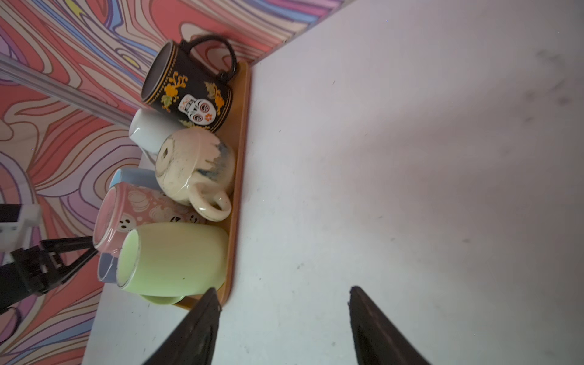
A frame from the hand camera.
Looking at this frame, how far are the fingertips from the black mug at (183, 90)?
~12.4 in
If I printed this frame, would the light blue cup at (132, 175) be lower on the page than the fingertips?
no
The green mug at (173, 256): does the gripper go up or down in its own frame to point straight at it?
down
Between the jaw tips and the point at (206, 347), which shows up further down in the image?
the point at (206, 347)
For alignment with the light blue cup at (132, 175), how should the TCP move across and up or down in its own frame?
left: 8.8 in, then down: 1.8 in
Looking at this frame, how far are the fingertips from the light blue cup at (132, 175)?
~12.7 in
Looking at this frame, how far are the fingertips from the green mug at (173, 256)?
~6.4 in
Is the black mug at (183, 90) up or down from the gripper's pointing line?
up
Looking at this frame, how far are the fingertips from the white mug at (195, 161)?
~7.6 in
